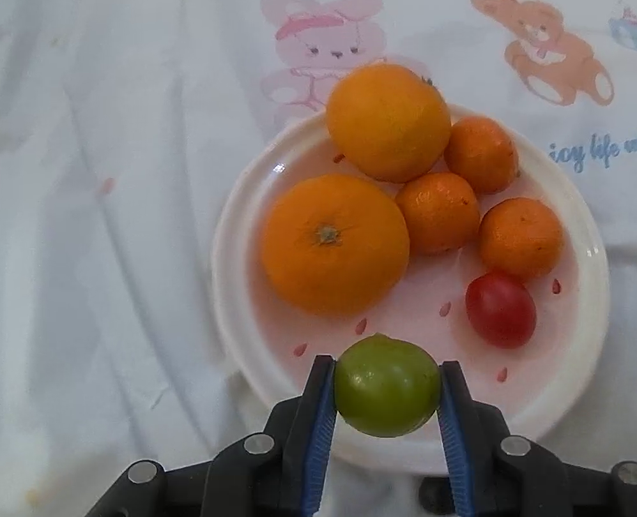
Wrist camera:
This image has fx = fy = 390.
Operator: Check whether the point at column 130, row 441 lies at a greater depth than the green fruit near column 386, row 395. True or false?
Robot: true
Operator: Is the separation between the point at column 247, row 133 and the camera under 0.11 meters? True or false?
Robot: false
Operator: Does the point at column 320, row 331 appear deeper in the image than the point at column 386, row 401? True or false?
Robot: true
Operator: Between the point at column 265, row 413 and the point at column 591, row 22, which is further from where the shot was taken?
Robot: the point at column 591, row 22
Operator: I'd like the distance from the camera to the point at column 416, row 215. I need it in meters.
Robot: approx. 0.173 meters
